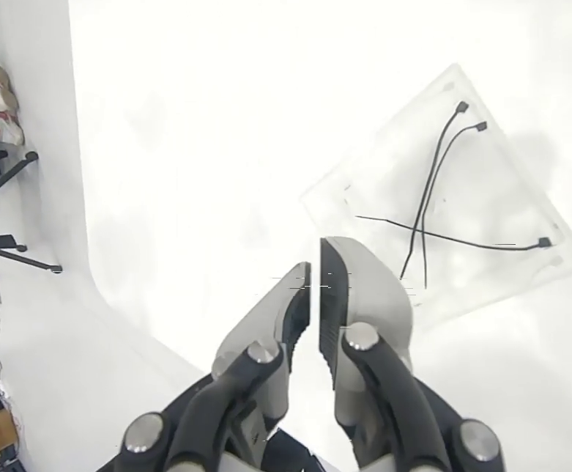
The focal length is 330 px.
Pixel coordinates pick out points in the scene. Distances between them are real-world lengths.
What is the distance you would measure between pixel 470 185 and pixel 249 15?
174mm

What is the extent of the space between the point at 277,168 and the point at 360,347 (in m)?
0.170

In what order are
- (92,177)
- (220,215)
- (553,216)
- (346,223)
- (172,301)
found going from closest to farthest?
(553,216) → (346,223) → (220,215) → (172,301) → (92,177)

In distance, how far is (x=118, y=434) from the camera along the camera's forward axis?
2.119m

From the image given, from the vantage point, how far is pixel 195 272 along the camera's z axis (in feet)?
0.987

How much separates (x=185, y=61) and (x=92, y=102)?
137mm

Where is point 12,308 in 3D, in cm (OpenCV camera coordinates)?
(-214.5, 58.6, 271.0)

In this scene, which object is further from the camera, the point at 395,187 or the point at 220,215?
the point at 220,215

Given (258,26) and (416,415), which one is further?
(258,26)

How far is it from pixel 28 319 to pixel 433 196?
317.2 cm

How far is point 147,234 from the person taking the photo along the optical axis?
0.333 metres

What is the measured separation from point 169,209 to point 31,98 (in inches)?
80.80

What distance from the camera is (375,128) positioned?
7.29 inches

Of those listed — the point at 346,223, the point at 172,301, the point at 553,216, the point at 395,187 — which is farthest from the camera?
the point at 172,301

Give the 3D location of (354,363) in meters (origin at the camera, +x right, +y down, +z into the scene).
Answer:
(0.017, 0.031, 0.076)

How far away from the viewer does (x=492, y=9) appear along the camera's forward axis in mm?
146

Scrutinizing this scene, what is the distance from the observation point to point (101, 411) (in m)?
2.185

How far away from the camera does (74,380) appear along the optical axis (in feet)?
7.572

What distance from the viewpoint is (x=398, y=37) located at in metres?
0.171

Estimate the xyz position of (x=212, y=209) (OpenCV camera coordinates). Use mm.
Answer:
(-58, -20, 273)

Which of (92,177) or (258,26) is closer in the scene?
(258,26)

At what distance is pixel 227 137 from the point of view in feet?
0.822

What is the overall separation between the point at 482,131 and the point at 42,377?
133.96 inches
